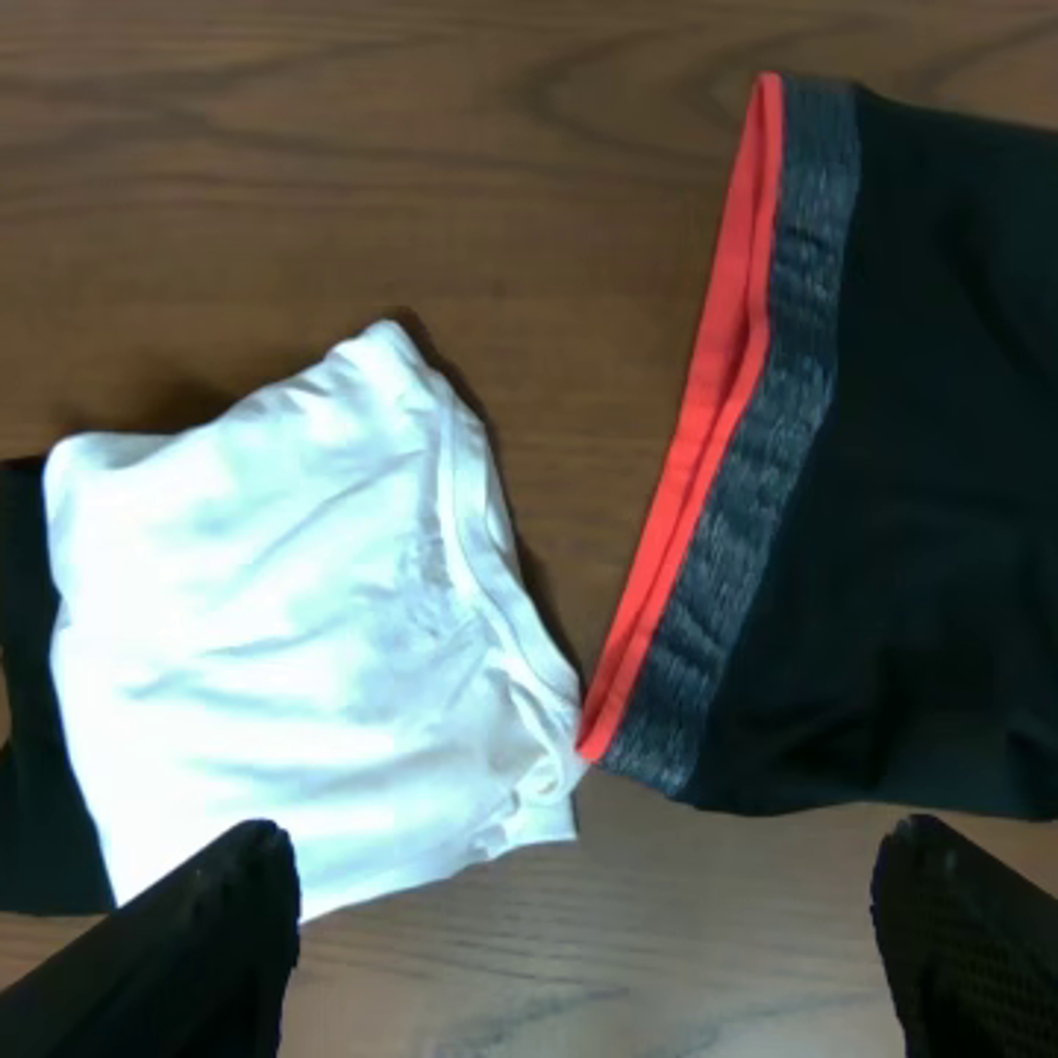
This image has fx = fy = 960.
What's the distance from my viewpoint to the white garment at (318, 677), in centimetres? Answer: That's 38 cm.
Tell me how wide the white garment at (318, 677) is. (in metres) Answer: Close to 0.19 m.
